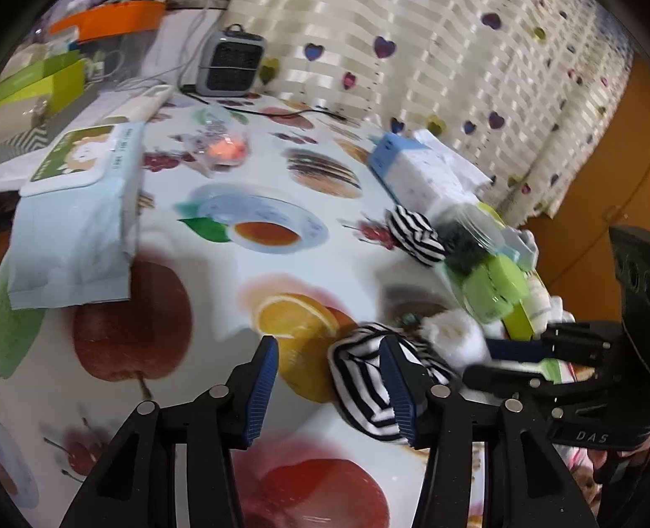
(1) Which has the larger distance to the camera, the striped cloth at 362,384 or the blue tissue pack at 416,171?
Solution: The blue tissue pack
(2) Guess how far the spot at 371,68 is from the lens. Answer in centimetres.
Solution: 51.5 cm
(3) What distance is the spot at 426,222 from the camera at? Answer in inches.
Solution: 9.8 in
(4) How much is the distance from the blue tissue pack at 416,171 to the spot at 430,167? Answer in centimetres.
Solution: 2.0 cm
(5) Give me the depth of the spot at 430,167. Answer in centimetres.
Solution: 27.4 cm
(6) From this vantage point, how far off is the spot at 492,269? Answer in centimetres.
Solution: 21.1 cm
